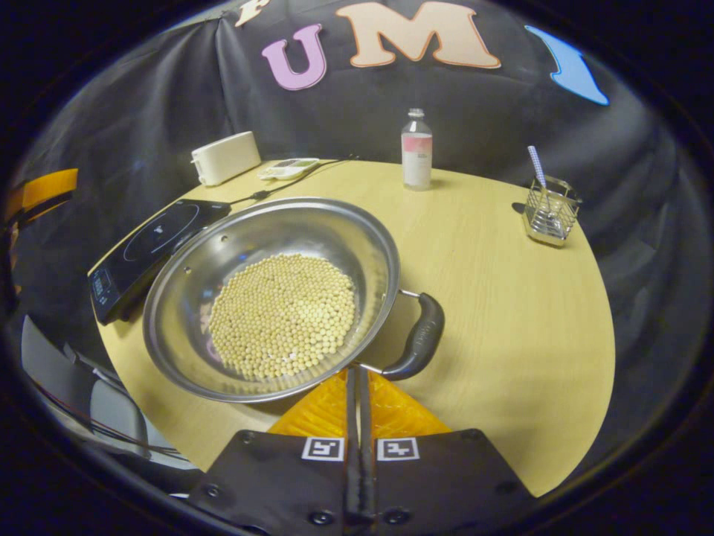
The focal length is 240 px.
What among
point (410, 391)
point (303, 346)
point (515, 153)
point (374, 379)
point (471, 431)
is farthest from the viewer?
point (515, 153)

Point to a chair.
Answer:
[117, 406]

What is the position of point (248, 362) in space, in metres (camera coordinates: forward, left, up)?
(0.196, 0.106, -0.103)

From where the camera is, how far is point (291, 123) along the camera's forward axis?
0.62 metres

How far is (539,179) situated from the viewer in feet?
0.93

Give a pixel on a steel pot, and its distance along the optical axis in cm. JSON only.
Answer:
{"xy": [274, 298], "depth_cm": 25.2}

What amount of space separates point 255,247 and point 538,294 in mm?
375

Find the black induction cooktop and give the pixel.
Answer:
(150, 242)

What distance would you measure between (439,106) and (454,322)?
0.56 m

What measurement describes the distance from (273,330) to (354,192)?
1.159 feet

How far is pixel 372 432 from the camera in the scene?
75 mm

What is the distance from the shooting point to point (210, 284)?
26.1 cm

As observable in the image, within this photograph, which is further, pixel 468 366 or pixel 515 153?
pixel 515 153

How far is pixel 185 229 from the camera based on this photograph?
1.077ft

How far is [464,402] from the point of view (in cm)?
16.2

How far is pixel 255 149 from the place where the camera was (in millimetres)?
658

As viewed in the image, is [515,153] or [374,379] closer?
[374,379]

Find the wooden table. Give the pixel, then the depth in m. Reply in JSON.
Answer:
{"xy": [512, 313], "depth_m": 0.223}

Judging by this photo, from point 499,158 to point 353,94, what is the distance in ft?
1.40

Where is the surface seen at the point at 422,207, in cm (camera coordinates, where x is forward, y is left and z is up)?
(40.4, -11.7, 12.4)

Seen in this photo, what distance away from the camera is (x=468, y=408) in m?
0.16
